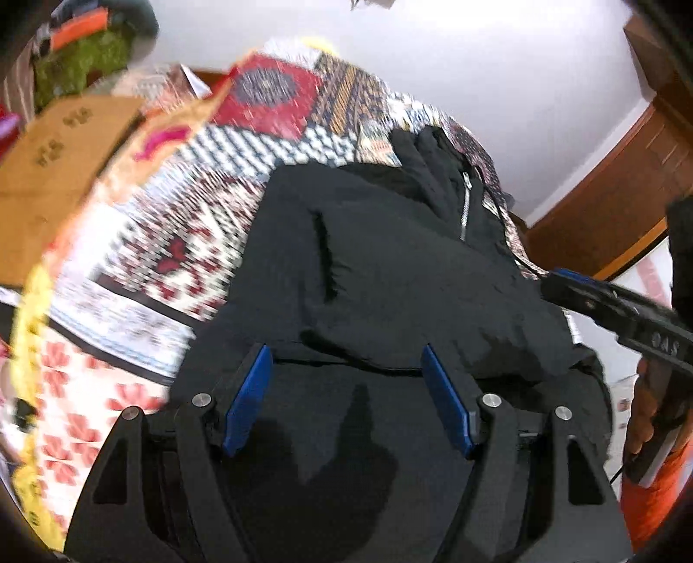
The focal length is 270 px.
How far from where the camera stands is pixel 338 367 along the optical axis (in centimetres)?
17.0

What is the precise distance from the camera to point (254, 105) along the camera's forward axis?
31.2 cm

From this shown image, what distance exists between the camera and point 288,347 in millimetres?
162

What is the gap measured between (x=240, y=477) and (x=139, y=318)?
0.11 meters

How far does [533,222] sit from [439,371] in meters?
2.42

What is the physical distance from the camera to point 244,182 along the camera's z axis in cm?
27.8

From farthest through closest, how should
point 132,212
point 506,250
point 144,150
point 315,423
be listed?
1. point 506,250
2. point 144,150
3. point 132,212
4. point 315,423

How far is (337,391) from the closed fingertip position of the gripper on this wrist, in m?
0.05

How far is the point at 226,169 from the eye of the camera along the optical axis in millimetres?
276

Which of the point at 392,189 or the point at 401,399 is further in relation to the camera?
the point at 392,189

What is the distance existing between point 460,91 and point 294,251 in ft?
4.73

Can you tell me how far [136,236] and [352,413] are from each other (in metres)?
0.20

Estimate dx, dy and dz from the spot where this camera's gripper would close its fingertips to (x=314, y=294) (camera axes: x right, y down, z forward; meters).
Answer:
(-0.023, -0.024, 0.059)

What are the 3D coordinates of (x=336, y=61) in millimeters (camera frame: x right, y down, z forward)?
(-23, -479, 440)

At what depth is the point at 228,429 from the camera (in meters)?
0.06

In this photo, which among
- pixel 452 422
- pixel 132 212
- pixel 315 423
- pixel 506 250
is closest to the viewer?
pixel 452 422

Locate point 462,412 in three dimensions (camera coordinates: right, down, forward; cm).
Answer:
(3.5, 4.0, 6.7)

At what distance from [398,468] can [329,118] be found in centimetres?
45.1

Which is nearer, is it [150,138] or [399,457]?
[399,457]

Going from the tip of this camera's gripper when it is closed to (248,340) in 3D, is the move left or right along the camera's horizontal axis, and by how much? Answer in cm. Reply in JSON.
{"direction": "left", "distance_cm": 6.1}

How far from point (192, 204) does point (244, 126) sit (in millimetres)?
174

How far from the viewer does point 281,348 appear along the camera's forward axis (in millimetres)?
160

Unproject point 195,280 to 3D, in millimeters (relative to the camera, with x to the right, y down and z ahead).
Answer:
(-106, 0, 165)

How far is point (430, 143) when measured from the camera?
1.283 ft

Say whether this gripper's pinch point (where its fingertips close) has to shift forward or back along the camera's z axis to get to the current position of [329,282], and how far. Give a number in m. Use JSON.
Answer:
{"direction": "forward", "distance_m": 0.069}

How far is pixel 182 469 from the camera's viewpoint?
1.70 inches

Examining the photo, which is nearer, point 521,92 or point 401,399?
point 401,399
